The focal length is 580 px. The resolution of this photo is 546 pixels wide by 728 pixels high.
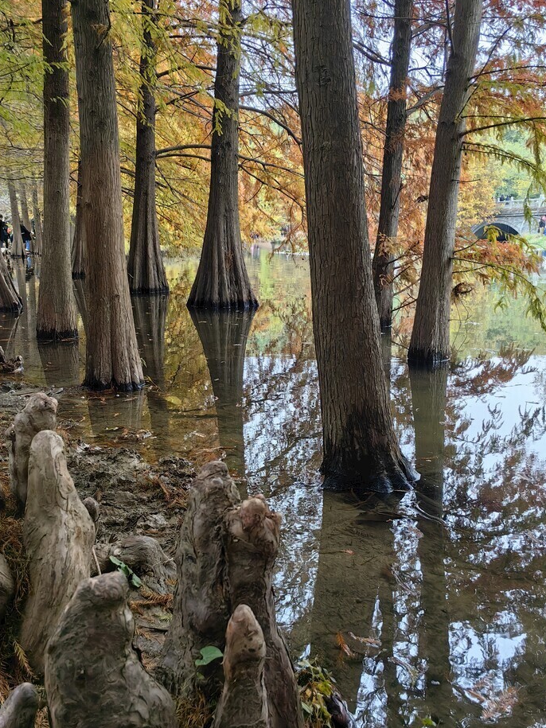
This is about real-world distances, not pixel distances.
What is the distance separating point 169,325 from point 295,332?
115 inches

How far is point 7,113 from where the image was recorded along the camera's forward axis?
10.1 meters

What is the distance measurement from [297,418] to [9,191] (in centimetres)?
2842

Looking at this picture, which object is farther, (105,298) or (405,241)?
(405,241)

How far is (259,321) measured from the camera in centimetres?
1408

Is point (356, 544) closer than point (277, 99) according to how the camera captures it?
Yes

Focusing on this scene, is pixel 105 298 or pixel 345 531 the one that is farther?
pixel 105 298

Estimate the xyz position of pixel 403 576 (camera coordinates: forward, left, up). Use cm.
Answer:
(338, -76, -124)

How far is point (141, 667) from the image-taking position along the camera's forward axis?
147 cm

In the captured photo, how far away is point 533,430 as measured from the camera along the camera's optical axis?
6534 mm

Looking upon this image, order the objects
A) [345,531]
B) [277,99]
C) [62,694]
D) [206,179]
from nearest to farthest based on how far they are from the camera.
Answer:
[62,694] → [345,531] → [277,99] → [206,179]

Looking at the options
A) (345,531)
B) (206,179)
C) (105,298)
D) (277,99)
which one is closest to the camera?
(345,531)

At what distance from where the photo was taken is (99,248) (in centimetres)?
682

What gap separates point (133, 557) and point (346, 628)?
113cm

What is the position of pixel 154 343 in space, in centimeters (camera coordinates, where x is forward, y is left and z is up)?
(1109, 228, 39)

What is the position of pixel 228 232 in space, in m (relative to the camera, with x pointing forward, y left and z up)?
(15.38, 1.19, 3.46)

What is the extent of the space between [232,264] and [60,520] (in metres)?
14.2

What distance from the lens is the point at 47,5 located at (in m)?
9.31

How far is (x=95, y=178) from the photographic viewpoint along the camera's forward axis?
22.1ft

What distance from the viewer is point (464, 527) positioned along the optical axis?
4109 millimetres

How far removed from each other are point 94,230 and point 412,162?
7.42 metres

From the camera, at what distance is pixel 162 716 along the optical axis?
1.47 meters

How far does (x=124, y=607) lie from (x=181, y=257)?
40750 mm
